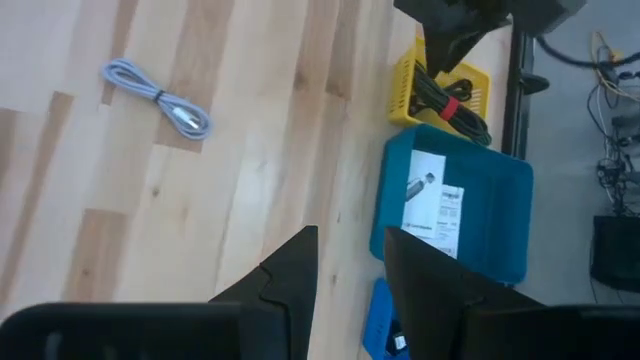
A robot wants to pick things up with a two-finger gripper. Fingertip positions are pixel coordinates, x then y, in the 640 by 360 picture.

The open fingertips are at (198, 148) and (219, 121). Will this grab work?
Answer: No

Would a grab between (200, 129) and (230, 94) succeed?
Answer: No

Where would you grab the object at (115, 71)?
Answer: [[148, 114], [172, 86]]

